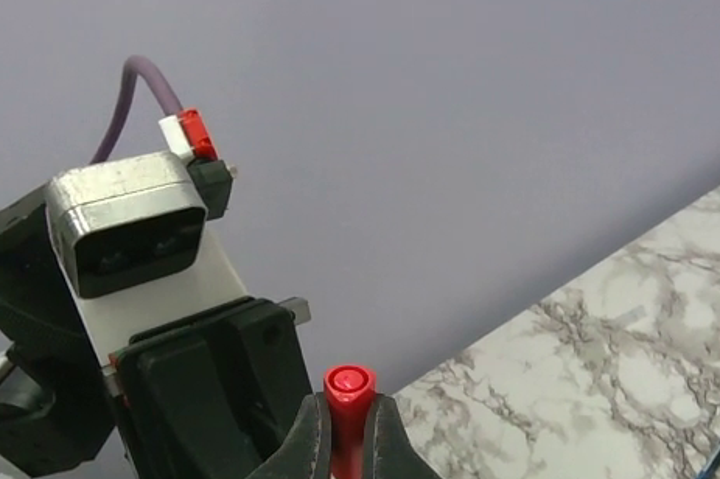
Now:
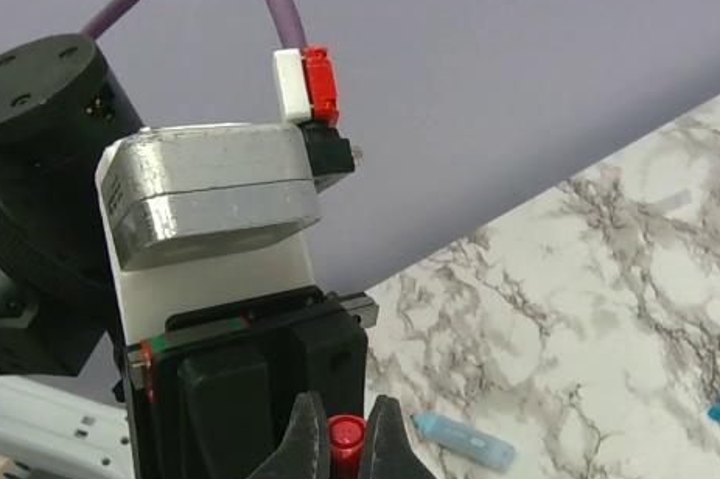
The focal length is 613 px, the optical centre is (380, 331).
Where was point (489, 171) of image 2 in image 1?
[468, 300]
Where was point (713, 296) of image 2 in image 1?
[674, 395]
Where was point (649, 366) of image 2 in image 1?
[627, 461]
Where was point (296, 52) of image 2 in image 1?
moved
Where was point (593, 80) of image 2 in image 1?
[550, 219]
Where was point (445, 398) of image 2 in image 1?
out of view
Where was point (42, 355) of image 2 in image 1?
moved
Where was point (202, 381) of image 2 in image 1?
moved
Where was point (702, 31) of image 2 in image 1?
[636, 176]
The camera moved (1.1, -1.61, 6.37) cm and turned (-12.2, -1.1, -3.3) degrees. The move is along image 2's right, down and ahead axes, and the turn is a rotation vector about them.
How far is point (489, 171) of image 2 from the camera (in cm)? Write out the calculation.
Same point in image 1: (468, 300)
Lens distortion: small
Corrected for the turn = (468, 300) rotated by (12.2, 1.1, 3.3) degrees = (489, 171)
Shift in x = 489 - 489 = 0 px, too small to triangulate
Depth by eye ~ 68.3 cm
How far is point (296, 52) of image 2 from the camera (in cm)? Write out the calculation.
Same point in image 1: it moved, so can't triangulate
Depth by eye ~ 15.2 cm
